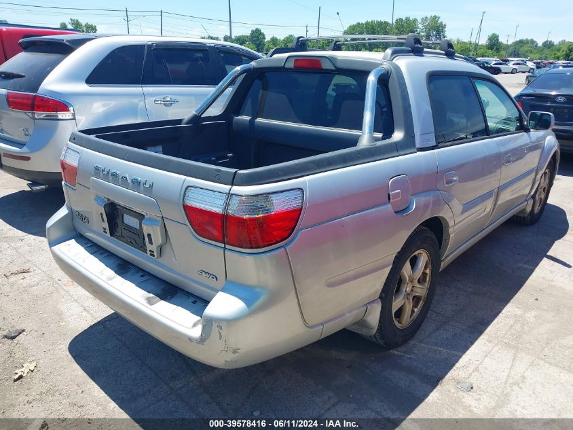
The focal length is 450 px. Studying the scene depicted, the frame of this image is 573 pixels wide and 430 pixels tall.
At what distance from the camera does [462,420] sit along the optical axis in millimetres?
2406

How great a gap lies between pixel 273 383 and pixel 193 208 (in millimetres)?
1243

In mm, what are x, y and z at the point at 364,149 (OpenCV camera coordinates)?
(420, -349, 2398)

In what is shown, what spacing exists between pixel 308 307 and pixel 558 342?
2084 mm

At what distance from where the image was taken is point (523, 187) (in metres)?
4.41

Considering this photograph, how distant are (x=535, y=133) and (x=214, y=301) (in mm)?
3980

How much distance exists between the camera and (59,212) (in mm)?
2972

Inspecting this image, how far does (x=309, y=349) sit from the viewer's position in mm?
2967

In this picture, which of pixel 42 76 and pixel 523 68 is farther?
pixel 523 68

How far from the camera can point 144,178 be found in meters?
2.27

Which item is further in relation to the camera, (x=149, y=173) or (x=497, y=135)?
(x=497, y=135)

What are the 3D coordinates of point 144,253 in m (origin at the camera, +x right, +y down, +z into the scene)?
(-0.77, 0.21, 2.44)

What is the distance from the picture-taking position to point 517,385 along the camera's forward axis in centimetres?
268

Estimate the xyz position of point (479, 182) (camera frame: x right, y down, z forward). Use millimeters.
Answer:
(1451, -245, 3364)

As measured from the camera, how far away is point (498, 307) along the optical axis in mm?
3555

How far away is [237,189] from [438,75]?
1.98 metres

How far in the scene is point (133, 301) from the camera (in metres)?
2.30

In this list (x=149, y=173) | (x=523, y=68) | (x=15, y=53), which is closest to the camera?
(x=149, y=173)

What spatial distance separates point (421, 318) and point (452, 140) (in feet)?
4.12

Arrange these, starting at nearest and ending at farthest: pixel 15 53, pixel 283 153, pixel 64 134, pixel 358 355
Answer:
pixel 358 355, pixel 283 153, pixel 64 134, pixel 15 53

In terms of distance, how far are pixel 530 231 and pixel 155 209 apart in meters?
4.56

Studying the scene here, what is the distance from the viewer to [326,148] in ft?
10.3

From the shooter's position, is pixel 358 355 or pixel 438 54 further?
pixel 438 54
